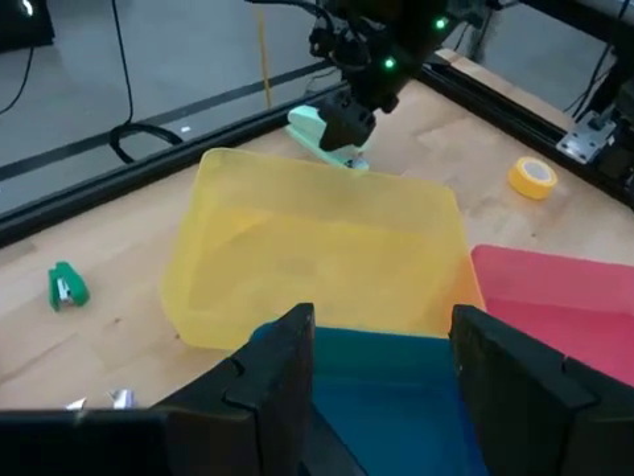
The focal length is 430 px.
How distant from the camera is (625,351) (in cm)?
42.1

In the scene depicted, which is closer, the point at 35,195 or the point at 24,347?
the point at 24,347

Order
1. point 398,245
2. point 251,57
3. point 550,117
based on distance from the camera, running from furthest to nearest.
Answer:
point 251,57 → point 550,117 → point 398,245

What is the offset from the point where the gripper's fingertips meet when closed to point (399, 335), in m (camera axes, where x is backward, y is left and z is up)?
(-0.202, -0.045, -0.051)

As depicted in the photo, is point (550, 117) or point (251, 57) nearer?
point (550, 117)

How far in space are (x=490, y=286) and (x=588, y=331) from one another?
117mm

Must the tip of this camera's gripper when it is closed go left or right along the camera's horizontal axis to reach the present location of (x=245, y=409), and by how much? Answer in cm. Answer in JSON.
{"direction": "left", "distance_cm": 2.6}

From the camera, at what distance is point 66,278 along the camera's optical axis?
0.355 metres

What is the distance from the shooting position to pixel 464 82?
739mm

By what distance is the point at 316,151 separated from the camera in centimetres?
54.7

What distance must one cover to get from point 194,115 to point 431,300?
5.778ft

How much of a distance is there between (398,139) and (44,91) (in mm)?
1835

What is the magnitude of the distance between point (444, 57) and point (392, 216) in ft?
1.578

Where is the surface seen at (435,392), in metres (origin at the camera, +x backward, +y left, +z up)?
(-0.356, -0.101, -0.131)

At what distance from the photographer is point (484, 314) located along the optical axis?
0.319 feet

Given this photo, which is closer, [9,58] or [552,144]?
[552,144]

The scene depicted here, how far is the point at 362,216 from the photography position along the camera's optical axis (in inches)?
18.80

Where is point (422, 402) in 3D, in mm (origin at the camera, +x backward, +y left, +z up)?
(-349, -87, -137)

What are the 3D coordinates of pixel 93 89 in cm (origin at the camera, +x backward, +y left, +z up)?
(-193.0, 98.2, 65.3)

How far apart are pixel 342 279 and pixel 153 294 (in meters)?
0.173

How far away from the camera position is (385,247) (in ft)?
1.516

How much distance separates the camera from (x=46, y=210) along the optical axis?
1.294ft

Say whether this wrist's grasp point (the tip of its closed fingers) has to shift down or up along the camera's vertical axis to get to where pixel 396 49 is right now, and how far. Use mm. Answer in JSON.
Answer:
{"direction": "up", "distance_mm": 200}

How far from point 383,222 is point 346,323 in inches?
5.56

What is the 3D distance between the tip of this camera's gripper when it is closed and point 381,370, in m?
0.252

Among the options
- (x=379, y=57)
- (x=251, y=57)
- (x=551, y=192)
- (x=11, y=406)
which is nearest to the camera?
(x=11, y=406)

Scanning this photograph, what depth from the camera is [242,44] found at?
2482 millimetres
